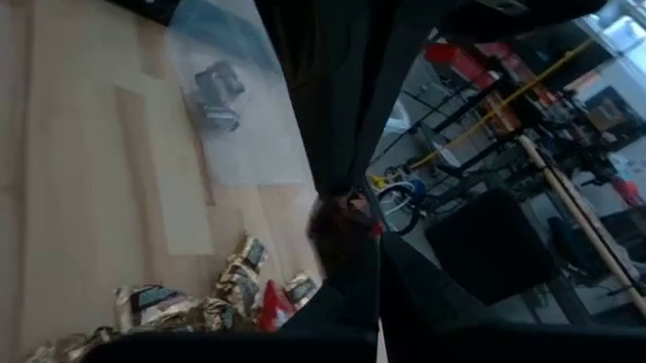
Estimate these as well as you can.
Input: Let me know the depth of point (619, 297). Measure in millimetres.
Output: 2119 millimetres
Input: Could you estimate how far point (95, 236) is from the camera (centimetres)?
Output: 27.7 centimetres
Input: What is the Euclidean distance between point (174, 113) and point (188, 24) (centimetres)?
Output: 10.2 centimetres
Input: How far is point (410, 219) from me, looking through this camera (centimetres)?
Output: 230.0 centimetres
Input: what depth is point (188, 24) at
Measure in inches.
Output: 16.4 inches
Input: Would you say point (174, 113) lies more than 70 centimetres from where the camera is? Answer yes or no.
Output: no
